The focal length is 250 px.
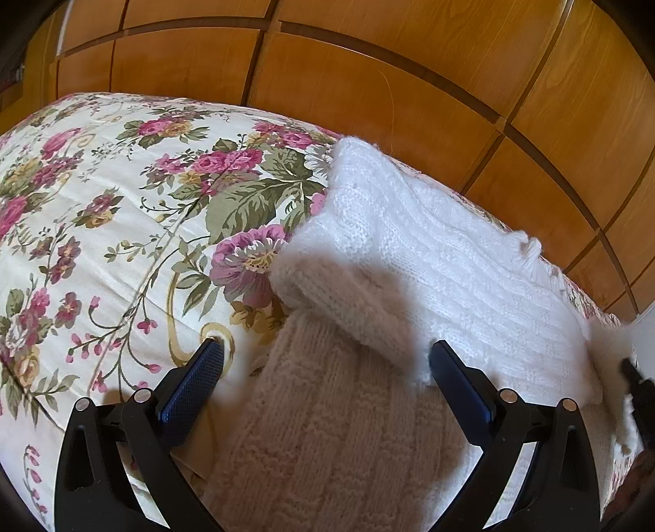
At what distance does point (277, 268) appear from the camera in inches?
4.26

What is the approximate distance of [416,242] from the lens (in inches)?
5.73

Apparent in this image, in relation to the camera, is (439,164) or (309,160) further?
(439,164)

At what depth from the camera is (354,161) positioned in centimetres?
14.8

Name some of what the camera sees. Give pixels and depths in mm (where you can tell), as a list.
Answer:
- wooden panelled wardrobe (409,82): 274 mm
- small white knitted sweater (430,254): 145 mm
- floral bedspread (102,229)

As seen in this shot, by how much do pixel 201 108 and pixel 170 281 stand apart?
244 mm

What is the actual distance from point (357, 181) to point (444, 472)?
16.1 cm

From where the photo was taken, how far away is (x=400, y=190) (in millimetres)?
158

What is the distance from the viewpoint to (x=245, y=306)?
0.12 metres

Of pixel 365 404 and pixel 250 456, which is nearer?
pixel 250 456

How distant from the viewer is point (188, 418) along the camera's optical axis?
2.66 inches

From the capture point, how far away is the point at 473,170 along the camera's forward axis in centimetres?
34.5

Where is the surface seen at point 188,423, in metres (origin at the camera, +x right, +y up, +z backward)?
(-0.048, -0.053, -0.067)

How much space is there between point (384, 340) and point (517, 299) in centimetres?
15.3

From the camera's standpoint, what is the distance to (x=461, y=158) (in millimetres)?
337

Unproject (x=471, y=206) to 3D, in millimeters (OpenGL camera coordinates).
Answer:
(202, 94, -305)

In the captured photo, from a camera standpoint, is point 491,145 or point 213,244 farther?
point 491,145

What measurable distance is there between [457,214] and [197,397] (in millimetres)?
241
